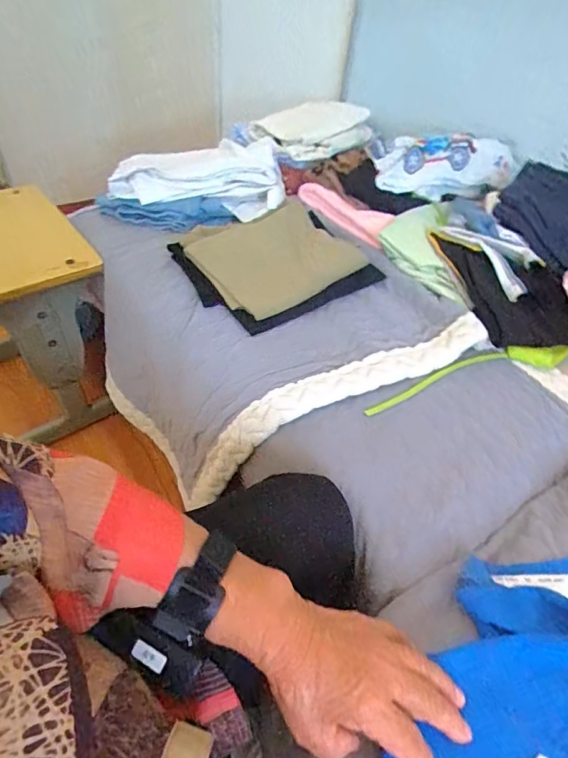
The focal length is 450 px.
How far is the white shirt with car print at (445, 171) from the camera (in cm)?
82.1
